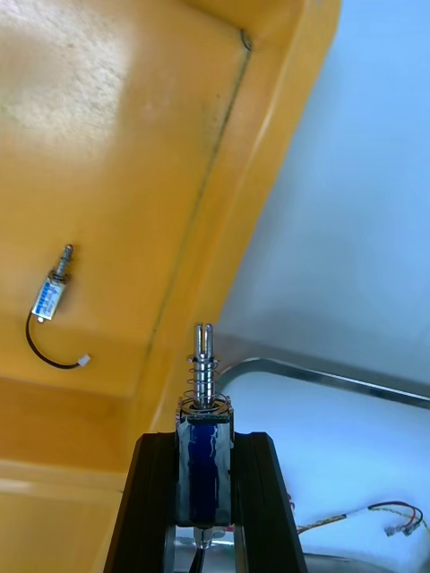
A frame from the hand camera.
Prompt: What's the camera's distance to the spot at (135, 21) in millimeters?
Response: About 191 mm from the camera.

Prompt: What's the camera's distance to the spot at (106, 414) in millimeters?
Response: About 265 mm from the camera.

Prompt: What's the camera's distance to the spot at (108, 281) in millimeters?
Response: About 244 mm from the camera.

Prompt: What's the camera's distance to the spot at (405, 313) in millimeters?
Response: About 292 mm from the camera.

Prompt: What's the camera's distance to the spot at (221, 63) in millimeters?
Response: About 204 mm from the camera.

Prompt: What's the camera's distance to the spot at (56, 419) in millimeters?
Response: About 248 mm from the camera.

